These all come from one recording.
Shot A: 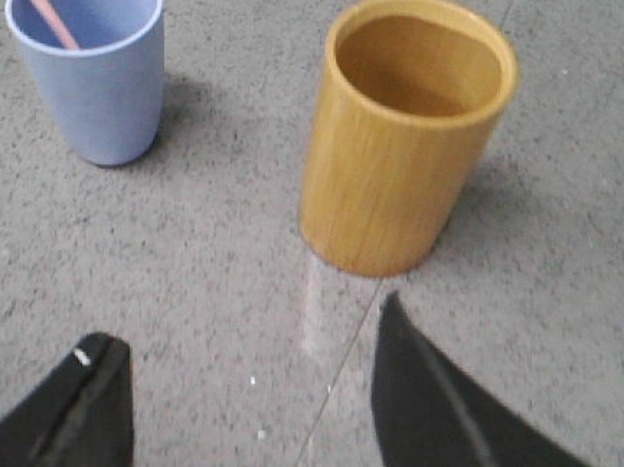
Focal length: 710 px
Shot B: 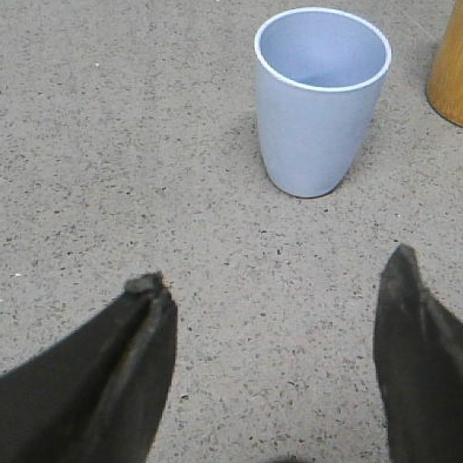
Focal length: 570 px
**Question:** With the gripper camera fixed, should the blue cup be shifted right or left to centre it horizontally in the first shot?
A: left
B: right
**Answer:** B

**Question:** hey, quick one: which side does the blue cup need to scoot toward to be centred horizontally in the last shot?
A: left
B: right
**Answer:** A

